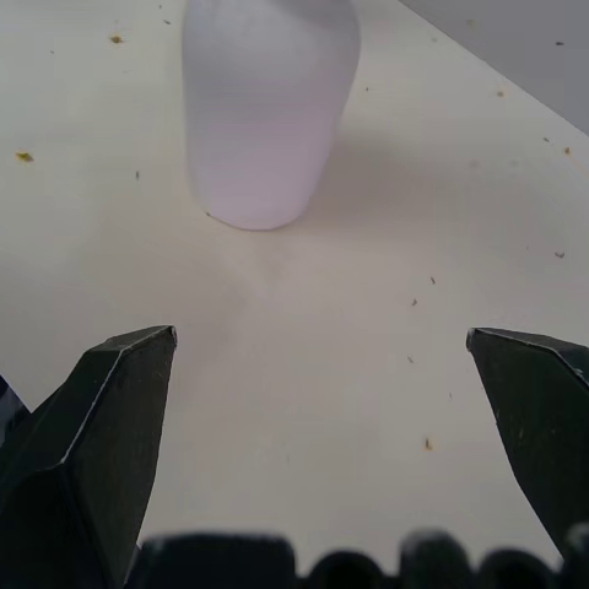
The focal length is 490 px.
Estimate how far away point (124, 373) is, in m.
0.076
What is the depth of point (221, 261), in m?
0.268
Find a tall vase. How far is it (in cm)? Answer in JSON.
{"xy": [269, 64], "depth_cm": 18.0}
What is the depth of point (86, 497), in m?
0.062
